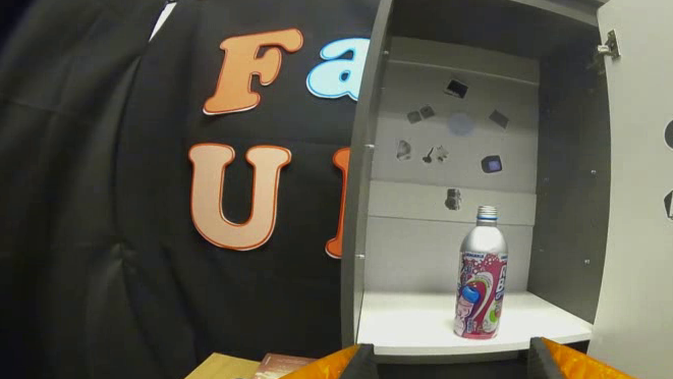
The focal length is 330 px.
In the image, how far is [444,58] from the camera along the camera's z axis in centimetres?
65.3

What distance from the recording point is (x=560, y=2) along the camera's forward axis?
1.186ft

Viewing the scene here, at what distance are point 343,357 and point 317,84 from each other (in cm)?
84.6

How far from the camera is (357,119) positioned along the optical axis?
35.6 centimetres

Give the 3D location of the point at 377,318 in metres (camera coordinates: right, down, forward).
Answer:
(0.050, 0.218, 0.453)

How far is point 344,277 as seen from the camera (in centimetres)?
34.5

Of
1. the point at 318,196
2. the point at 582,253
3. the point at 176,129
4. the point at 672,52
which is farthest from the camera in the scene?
the point at 176,129

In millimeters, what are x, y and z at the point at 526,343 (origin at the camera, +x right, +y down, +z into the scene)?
(223, 226, 315)

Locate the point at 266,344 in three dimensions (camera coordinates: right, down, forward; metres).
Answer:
(-0.232, 0.474, 0.813)

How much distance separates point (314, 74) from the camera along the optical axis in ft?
2.87

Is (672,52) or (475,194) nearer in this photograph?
(672,52)

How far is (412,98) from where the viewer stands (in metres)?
0.66

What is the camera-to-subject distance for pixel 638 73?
0.860ft

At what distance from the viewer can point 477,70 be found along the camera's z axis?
2.098ft

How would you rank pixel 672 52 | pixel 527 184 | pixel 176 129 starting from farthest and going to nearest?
pixel 176 129
pixel 527 184
pixel 672 52

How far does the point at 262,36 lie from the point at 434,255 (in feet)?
2.89

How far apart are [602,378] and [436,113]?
64.2cm

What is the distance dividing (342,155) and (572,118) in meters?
0.54

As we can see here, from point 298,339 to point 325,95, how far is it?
29.14 inches

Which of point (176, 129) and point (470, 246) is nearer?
point (470, 246)

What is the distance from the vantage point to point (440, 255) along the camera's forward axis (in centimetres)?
61.5

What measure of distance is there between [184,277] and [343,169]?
0.59 meters

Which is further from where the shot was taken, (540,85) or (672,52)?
(540,85)
